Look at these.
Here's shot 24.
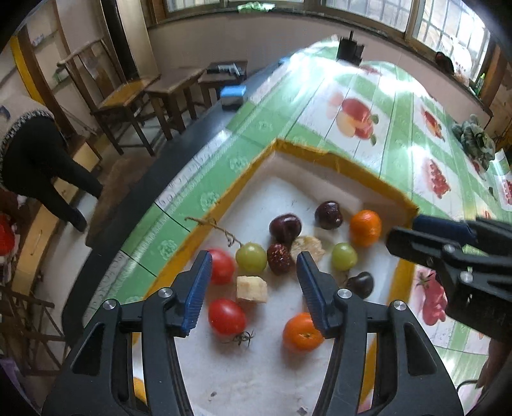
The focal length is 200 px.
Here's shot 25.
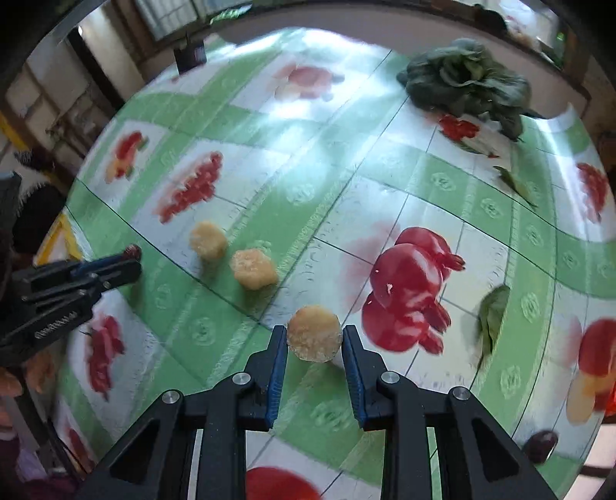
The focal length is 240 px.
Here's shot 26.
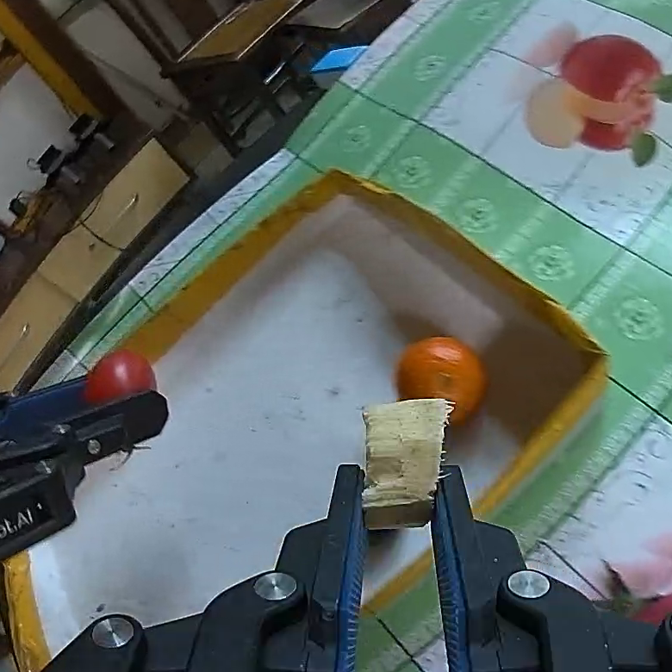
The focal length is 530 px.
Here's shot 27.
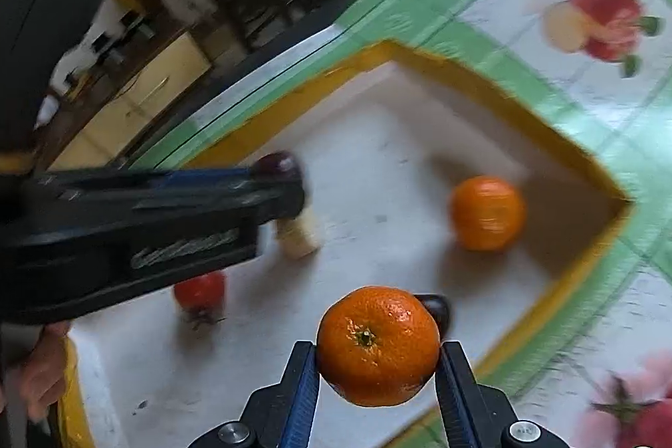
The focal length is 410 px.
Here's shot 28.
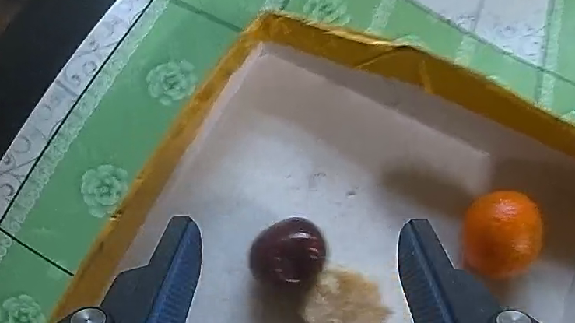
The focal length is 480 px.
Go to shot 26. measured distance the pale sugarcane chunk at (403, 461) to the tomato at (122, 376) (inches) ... 5.0
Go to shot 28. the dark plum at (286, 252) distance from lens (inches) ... 6.5
